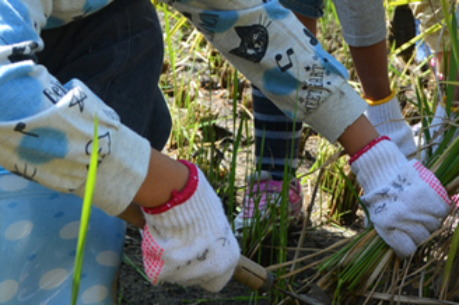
How wide does the white work glove at column 191, row 238 measure?
(1) 0.09 m
(2) 0.14 m
=> 1
distance from camera to the white work glove at column 191, row 238?
(1) 2.03 m
(2) 1.25 m
=> 2
